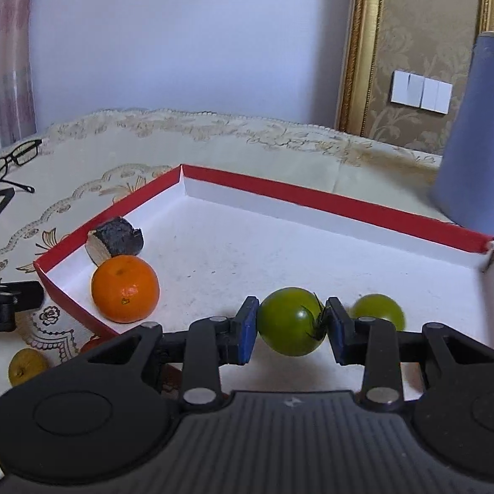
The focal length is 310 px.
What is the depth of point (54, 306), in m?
0.17
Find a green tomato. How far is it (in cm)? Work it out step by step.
Location: (289, 313)
Edges: (287, 287), (292, 356)
Span in pixels = √((292 - 287)² + (356 - 287)²) = 69 px
Physical span ≈ 3.0 cm
Depth = focal length · physical span / span in pixels = 310 · 3.0 / 69 = 13.5 cm
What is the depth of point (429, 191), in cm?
38.9
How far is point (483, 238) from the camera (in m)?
0.23
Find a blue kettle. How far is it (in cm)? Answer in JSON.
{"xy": [493, 185], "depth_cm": 28.2}
